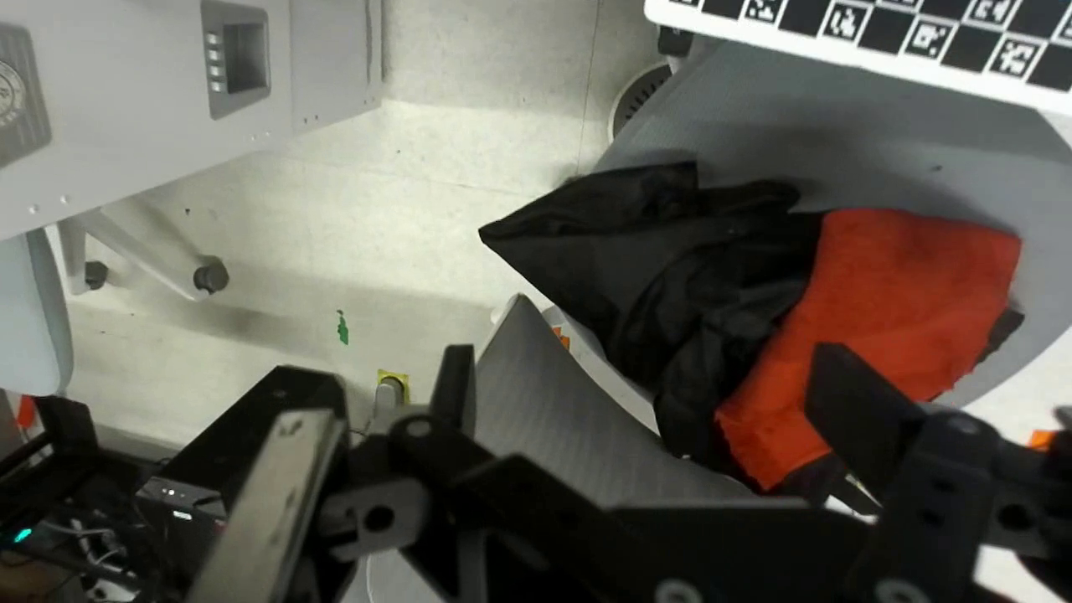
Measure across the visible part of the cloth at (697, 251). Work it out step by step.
Real size ≈ 24.4 cm
Endpoints: (599, 340), (775, 183)
Size in the image = √((775 - 599)² + (340 - 183)²) = 236 px
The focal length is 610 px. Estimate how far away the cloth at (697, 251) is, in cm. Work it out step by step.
Depth = focal length × real size / size in the image = 610 × 24.4 / 236 = 63.1 cm
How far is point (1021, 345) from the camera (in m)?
0.630
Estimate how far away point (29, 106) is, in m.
0.539
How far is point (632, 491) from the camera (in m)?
0.633
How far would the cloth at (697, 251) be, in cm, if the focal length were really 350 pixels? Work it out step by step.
Depth = focal length × real size / size in the image = 350 × 24.4 / 236 = 36.2 cm
